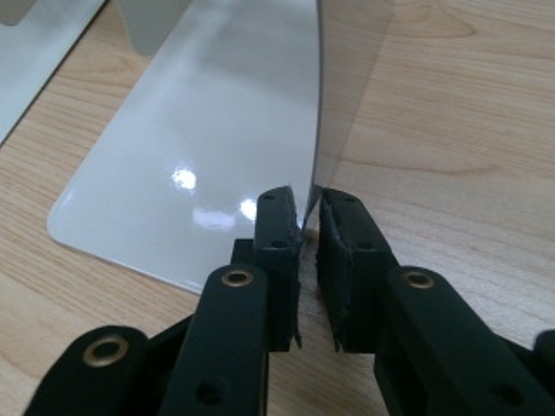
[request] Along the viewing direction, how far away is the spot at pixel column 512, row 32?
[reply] 146 millimeters
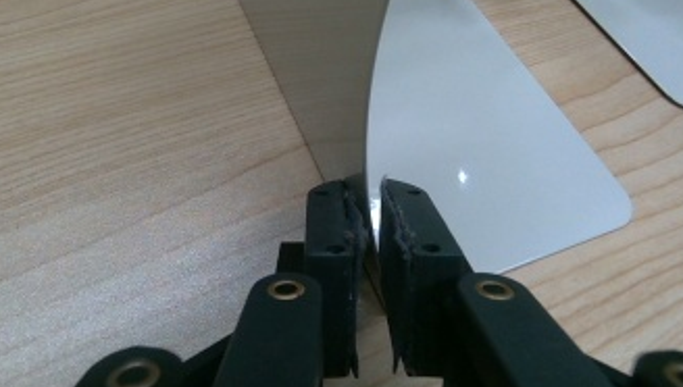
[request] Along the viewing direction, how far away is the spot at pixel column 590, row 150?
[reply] 146 millimeters
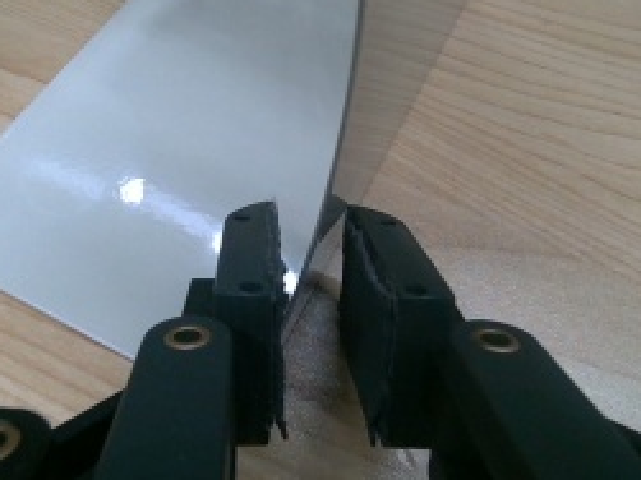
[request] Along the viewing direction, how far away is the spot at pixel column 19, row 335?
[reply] 106 millimeters
